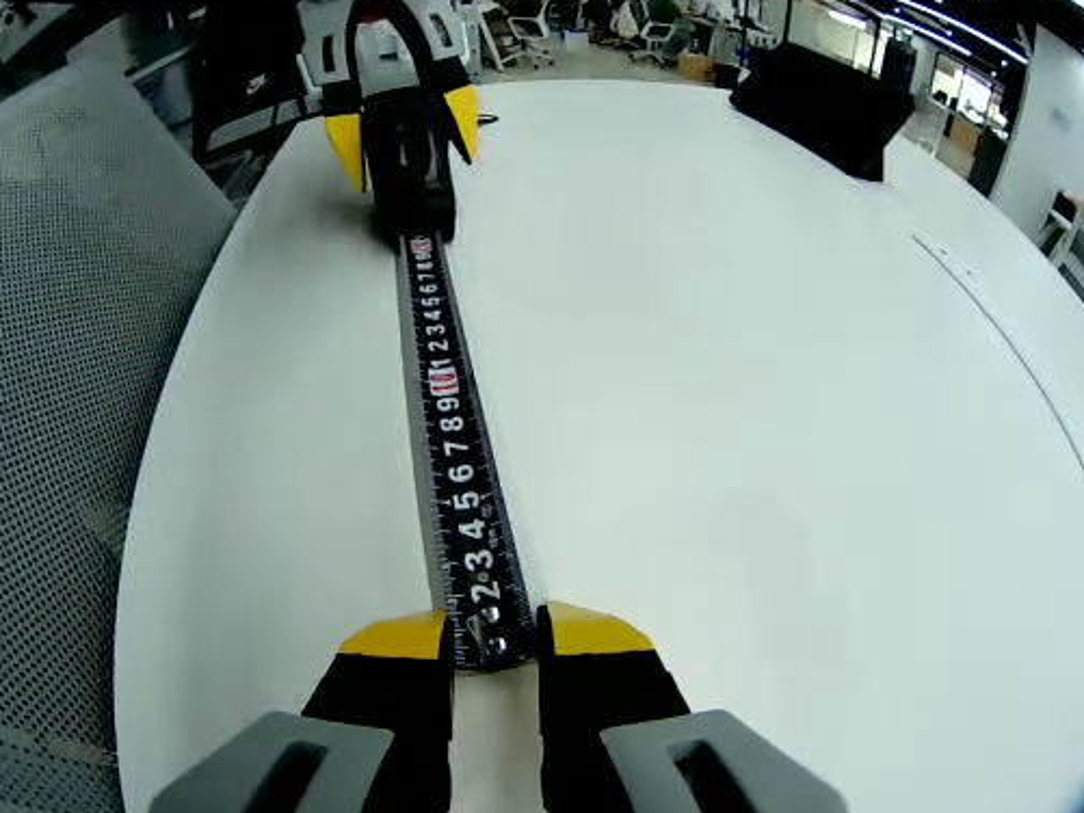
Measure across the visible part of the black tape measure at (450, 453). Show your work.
Actual size ~ 2.3 cm
Edge pixels: (421, 461), (488, 445)
Size in pixels = sqrt((488 - 421)**2 + (461 - 445)**2) = 69 px
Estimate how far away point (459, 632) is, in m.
0.11
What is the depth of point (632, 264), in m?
0.23
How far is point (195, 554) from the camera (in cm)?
14.3
